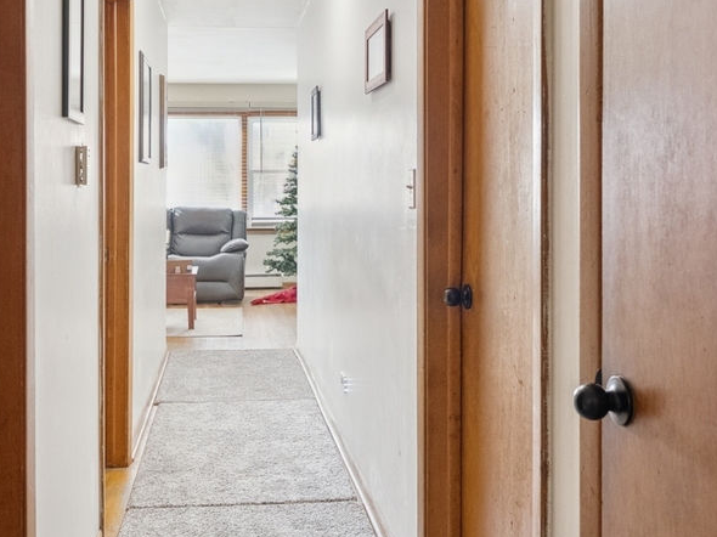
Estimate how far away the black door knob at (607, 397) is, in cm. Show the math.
Opposite edges: (573, 400), (634, 400)
Real size ≈ 8.5 cm
Size in the image = 634 - 573 = 61 px
Focal length ≈ 770 px
Distance from the camera = focal length * real size / size in the image = 770 * 8.5 / 61 = 107.3 cm
